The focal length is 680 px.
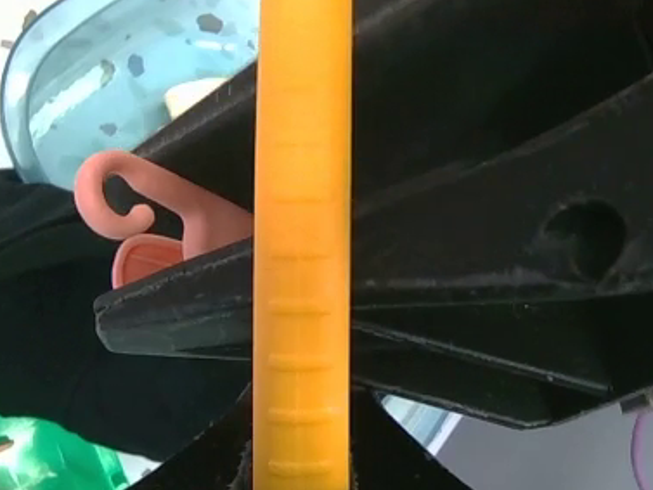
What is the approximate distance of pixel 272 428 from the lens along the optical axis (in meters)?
0.076

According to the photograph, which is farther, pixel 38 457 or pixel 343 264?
pixel 38 457

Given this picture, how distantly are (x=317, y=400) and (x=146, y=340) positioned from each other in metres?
0.050

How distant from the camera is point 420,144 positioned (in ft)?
0.378

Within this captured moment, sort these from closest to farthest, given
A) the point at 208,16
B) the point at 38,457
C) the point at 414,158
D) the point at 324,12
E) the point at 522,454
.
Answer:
the point at 324,12 → the point at 414,158 → the point at 38,457 → the point at 208,16 → the point at 522,454

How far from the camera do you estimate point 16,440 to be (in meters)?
0.399

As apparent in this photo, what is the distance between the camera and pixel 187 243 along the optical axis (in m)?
0.111

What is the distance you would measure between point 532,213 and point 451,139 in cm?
4.8

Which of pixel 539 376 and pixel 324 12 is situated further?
pixel 539 376

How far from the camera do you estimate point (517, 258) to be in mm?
69

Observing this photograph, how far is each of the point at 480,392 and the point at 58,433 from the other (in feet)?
1.136

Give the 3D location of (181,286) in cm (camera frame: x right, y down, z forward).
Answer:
(-2.2, 0.6, 10.2)

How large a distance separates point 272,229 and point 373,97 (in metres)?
0.036

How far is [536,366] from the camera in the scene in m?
0.099

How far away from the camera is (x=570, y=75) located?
0.100m

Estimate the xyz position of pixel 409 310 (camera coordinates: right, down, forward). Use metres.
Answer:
(0.012, 0.009, 0.094)

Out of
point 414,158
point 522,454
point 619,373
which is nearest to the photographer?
point 619,373

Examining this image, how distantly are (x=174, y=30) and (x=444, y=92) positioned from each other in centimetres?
43.1

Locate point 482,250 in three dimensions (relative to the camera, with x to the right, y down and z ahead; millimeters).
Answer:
(17, 1, 72)

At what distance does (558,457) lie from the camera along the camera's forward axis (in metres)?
0.679

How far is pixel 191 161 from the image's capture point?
0.110m

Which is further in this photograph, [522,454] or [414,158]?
[522,454]

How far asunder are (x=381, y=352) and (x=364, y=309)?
1.01 inches
